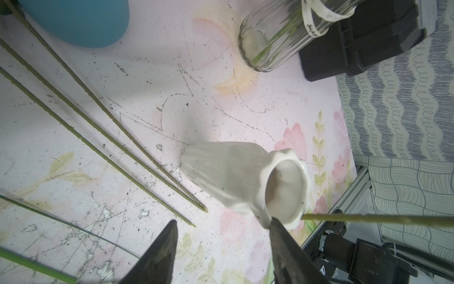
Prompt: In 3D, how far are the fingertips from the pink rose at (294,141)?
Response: 13.0in

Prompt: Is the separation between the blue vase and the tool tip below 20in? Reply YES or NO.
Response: YES

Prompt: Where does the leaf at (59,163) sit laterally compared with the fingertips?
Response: 7.5in to the left

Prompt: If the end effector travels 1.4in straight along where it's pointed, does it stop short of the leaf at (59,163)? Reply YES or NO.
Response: YES

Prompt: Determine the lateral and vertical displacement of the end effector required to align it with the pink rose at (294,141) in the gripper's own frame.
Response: 6.6in to the right / 3.5in down

